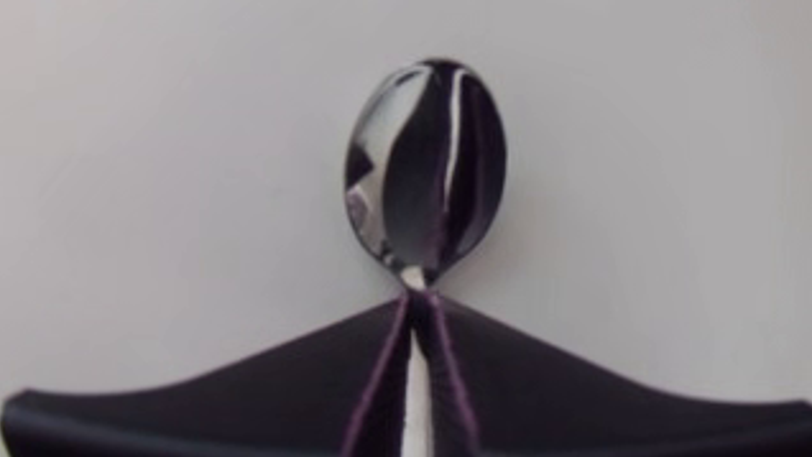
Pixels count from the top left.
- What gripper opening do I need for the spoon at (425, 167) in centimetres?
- 2.8cm
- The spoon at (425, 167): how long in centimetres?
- 4.0cm
